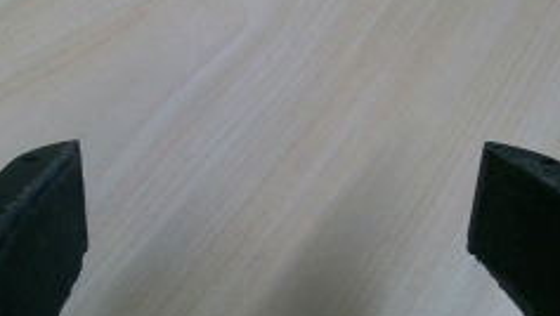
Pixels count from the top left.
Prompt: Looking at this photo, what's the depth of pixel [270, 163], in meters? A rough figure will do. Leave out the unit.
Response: 0.14

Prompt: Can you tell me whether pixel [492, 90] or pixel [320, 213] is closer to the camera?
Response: pixel [320, 213]

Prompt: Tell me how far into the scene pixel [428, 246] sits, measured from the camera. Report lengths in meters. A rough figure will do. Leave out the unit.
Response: 0.14

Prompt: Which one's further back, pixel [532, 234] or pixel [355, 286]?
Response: pixel [355, 286]

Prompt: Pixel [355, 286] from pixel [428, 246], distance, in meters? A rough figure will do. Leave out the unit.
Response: 0.02

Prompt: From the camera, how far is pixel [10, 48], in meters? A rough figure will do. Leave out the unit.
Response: 0.14

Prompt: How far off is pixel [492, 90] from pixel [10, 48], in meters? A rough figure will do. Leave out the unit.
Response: 0.14

